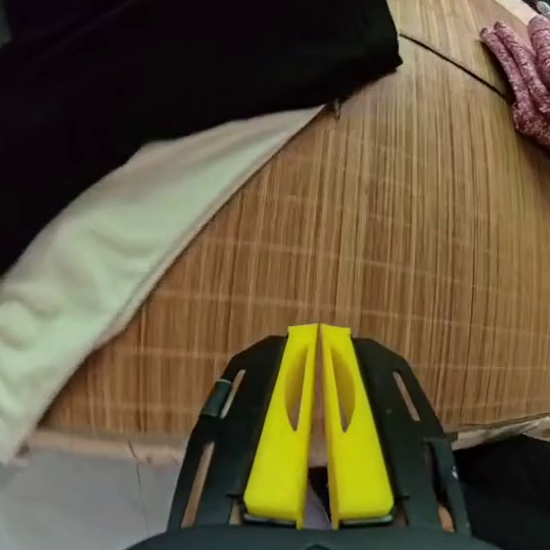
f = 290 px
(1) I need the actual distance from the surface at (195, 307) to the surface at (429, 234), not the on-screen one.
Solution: That's roughly 351 millimeters.
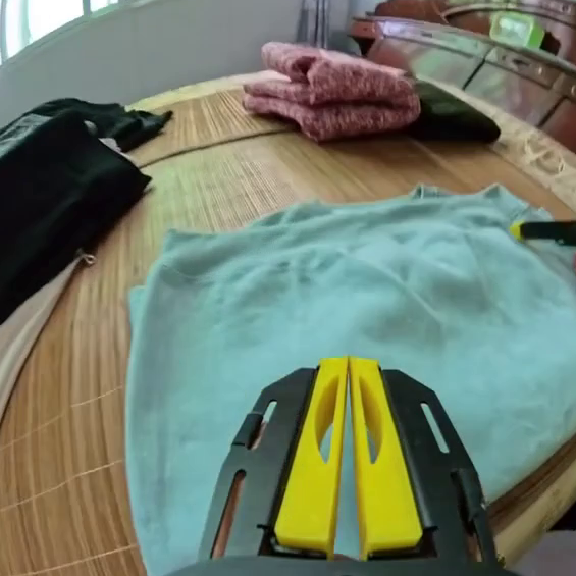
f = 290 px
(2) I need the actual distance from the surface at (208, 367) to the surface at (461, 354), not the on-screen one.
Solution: That's roughly 201 millimeters.
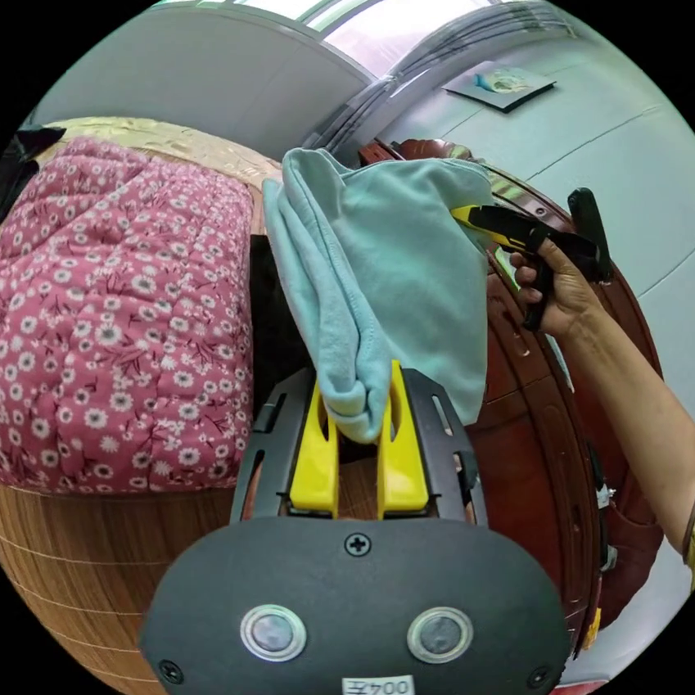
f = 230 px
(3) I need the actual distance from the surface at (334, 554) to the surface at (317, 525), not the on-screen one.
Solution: That's roughly 9 millimeters.
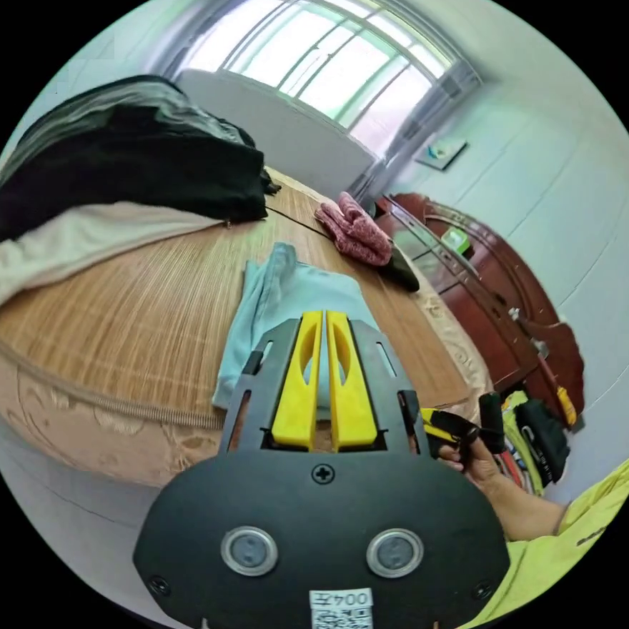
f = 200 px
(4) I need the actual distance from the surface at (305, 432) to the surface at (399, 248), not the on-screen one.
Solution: That's roughly 1581 millimeters.
